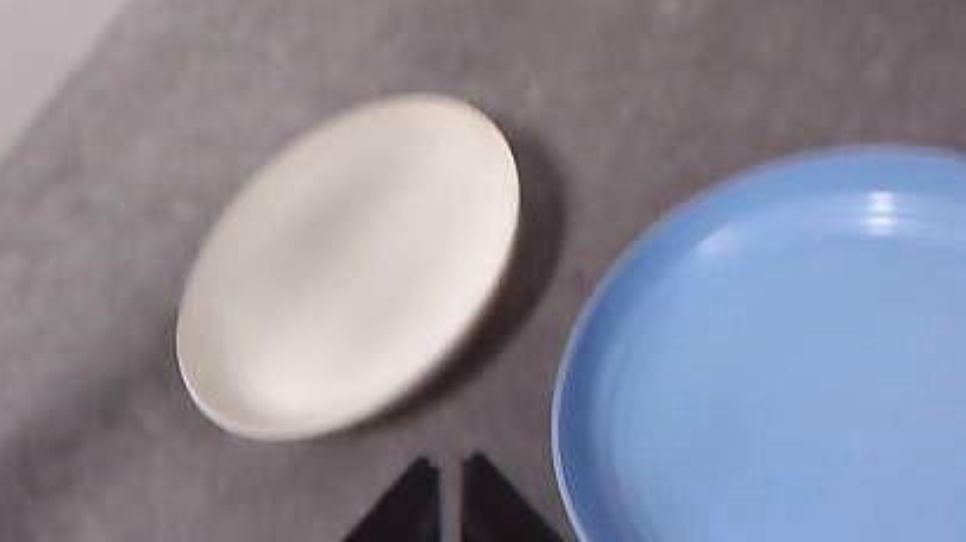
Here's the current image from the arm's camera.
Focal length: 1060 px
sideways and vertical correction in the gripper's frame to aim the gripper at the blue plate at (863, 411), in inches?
Move 5.7 inches right and 4.7 inches down.
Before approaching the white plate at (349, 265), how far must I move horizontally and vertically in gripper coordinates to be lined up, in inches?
It's 1.9 inches left and 5.4 inches down.
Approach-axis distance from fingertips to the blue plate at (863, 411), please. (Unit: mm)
I'd say 220 millimetres.
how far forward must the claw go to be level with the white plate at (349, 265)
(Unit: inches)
Something like 15.5 inches.
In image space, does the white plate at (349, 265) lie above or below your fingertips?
The white plate at (349, 265) appears above the fingertips in the image.
